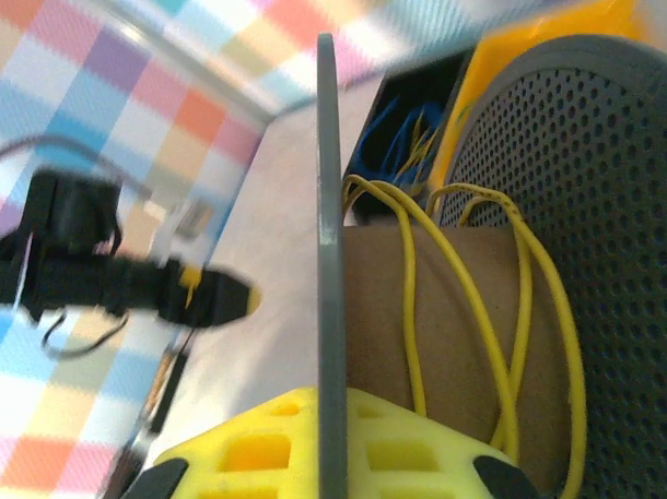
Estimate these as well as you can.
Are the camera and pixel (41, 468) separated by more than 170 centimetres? no
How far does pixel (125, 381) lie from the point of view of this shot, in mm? 796
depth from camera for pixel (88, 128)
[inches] 29.4
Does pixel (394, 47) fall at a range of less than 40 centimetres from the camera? no
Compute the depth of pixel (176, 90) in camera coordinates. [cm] 84.1
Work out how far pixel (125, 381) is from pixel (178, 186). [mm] 390
